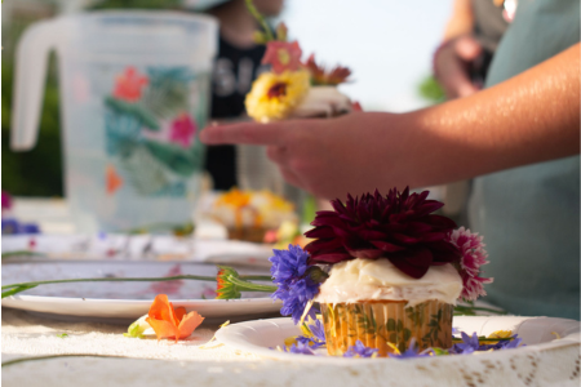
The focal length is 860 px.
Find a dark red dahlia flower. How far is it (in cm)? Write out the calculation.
Position in the image: (384, 231)
Edge pixels: (305, 232), (455, 227)
Size in pixels = √((455 - 305)² + (232 - 227)²) = 150 px
Actual size ≈ 7.5 cm
Depth = focal length · actual size / size in pixels = 860 · 7.5 / 150 = 43.0 cm
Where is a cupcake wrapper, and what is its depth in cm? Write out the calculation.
Position in the image: (386, 325)
Edge pixels: (324, 327), (451, 324)
Size in pixels = √((451 - 324)² + (327 - 324)²) = 127 px
Actual size ≈ 6.4 cm
Depth = focal length · actual size / size in pixels = 860 · 6.4 / 127 = 43.3 cm
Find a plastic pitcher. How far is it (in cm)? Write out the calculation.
Position in the image: (123, 112)
Edge pixels: (105, 12), (143, 226)
Size in pixels = √((143 - 105)² + (226 - 12)²) = 217 px
Actual size ≈ 26.0 cm
Depth = focal length · actual size / size in pixels = 860 · 26.0 / 217 = 103.0 cm
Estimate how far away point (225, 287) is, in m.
0.507
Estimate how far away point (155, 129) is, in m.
1.031
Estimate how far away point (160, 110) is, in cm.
104.0
